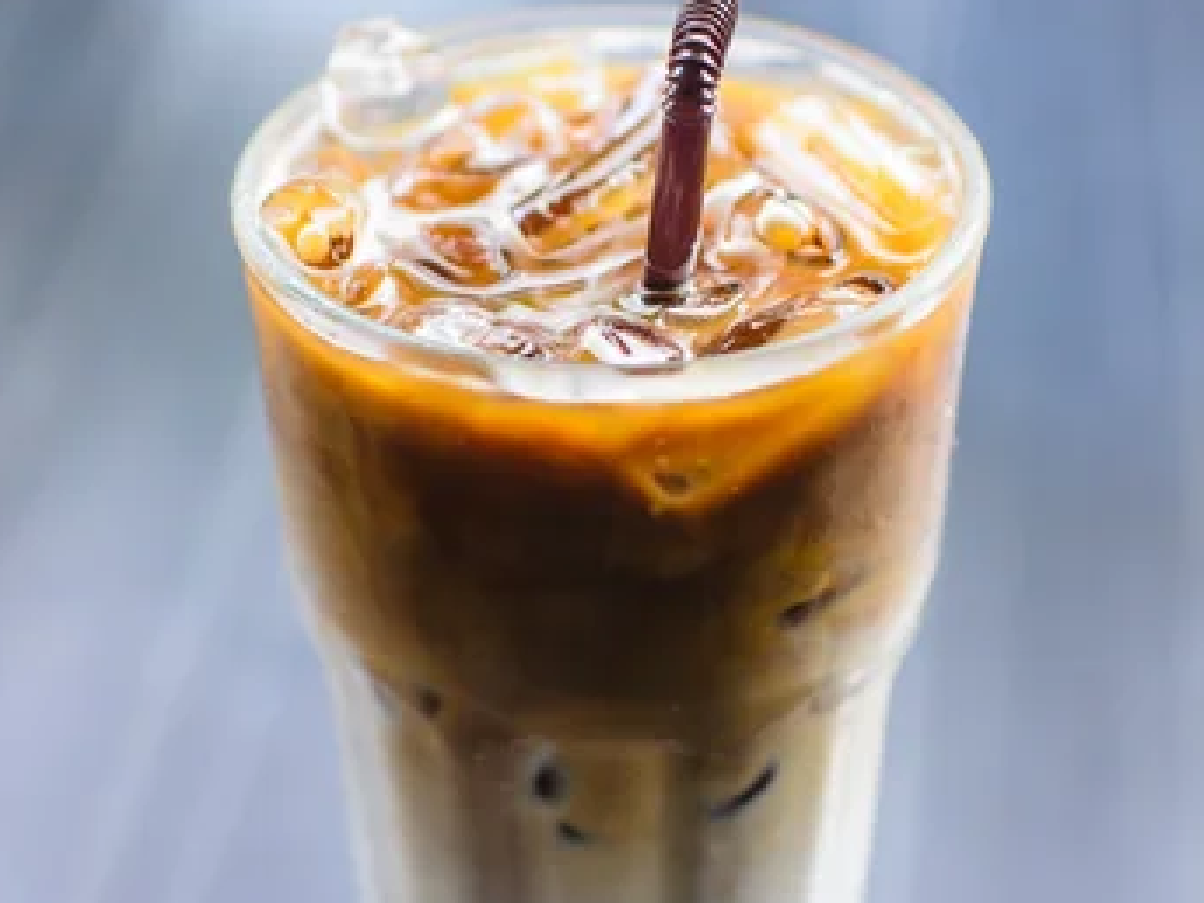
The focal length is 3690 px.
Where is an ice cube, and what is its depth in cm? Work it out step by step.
Position in the image: (859, 173)
Edge pixels: (771, 113), (939, 225)
Span in pixels = √((939 − 771)² + (225 − 113)²) = 202 px
Actual span ≈ 2.6 cm
Depth = focal length × actual span / span in pixels = 3690 × 2.6 / 202 = 47.5 cm
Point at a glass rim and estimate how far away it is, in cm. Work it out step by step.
Position in the image: (603, 376)
Edge pixels: (239, 250), (988, 194)
Span in pixels = √((988 − 239)² + (250 − 194)²) = 751 px
Actual span ≈ 9.0 cm
Depth = focal length × actual span / span in pixels = 3690 × 9.0 / 751 = 44.2 cm
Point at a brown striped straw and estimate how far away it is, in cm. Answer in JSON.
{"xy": [708, 50], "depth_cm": 43.0}
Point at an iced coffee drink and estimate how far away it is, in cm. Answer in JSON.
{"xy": [614, 596], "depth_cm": 44.2}
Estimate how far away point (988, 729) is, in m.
0.58
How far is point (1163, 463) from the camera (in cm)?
63.1
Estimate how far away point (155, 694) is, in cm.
58.6
